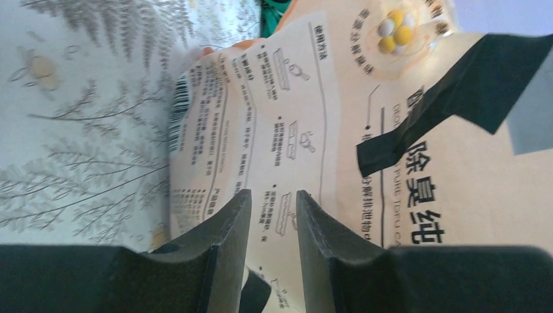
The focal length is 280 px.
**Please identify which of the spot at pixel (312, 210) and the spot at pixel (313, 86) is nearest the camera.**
the spot at pixel (312, 210)

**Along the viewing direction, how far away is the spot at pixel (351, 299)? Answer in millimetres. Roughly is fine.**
around 50 mm

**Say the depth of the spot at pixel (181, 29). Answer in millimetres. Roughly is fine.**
around 256 mm

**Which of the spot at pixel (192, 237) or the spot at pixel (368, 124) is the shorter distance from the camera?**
the spot at pixel (192, 237)

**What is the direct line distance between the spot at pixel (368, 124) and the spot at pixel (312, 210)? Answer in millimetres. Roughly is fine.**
around 85 mm

